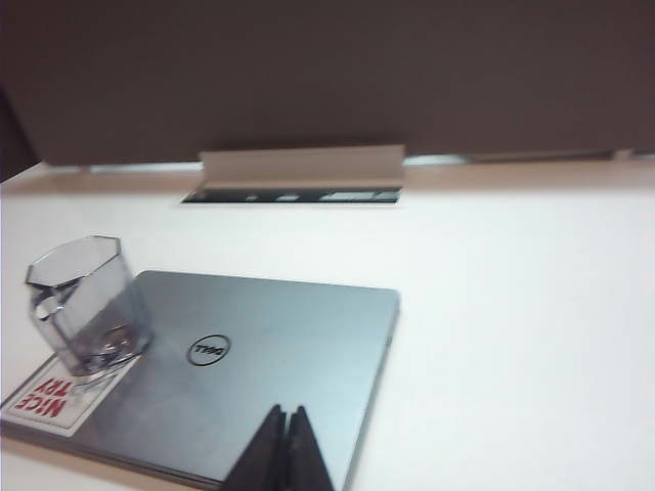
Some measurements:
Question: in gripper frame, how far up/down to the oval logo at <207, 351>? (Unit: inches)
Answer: 9.2 inches down

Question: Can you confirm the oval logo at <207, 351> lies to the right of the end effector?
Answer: no

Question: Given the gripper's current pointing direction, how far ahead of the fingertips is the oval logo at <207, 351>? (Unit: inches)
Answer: 10.1 inches

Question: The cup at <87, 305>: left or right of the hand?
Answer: left

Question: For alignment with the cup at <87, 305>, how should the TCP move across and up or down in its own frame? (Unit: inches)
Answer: 7.9 inches left; 6.5 inches down

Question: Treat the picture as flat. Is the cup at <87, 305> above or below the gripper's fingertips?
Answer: above

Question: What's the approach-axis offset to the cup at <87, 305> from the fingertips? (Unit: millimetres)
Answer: 240 millimetres

